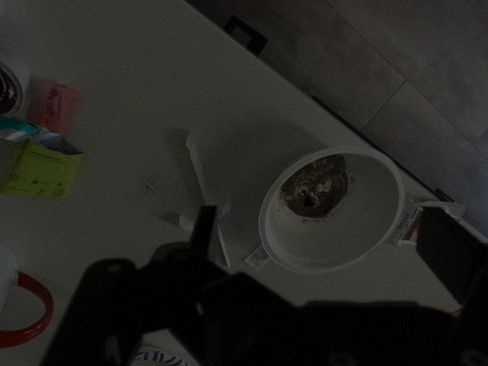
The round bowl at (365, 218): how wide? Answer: 153 mm or so.
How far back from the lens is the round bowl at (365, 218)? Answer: Estimated at 419 mm.
